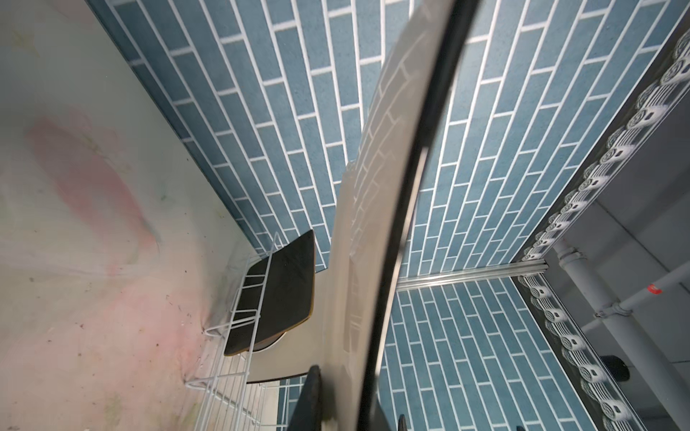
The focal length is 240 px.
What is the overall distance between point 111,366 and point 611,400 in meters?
1.088

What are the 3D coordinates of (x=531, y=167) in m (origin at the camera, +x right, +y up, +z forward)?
(0.452, 0.147, 0.558)

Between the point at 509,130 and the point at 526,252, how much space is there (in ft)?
1.712

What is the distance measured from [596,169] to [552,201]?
0.333 ft

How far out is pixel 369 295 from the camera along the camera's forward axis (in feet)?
0.199

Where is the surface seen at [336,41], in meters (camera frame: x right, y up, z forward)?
(0.001, 0.277, 0.370)

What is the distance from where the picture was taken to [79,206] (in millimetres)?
266

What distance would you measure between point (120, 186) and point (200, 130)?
19.3 centimetres

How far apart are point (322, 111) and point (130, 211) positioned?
0.332 m

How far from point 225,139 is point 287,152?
0.397ft

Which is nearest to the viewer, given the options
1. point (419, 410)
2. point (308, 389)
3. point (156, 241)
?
point (308, 389)

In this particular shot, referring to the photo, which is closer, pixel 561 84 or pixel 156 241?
pixel 156 241

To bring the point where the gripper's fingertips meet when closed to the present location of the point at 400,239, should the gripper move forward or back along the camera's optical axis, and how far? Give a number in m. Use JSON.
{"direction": "back", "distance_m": 0.039}

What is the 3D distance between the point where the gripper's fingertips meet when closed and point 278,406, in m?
0.803

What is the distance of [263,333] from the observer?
1.321 ft

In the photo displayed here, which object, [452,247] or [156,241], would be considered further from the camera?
[452,247]

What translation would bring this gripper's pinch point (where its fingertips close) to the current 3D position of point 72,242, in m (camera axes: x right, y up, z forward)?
(-0.276, 0.045, 0.160)

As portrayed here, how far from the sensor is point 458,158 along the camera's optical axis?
53.3cm

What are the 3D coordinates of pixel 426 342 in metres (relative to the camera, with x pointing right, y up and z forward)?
(0.298, -0.328, 0.794)

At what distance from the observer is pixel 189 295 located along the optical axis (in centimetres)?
41.2

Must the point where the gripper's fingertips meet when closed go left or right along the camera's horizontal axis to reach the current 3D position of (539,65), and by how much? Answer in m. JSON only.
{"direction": "right", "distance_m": 0.341}

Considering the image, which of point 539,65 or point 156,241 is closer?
point 156,241

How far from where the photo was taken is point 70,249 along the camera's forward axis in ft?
0.826

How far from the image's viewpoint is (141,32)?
1.151 feet

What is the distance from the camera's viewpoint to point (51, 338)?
8.90 inches

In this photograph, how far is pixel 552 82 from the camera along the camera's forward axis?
42.3 centimetres

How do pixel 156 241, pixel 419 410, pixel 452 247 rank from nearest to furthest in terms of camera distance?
1. pixel 156 241
2. pixel 419 410
3. pixel 452 247
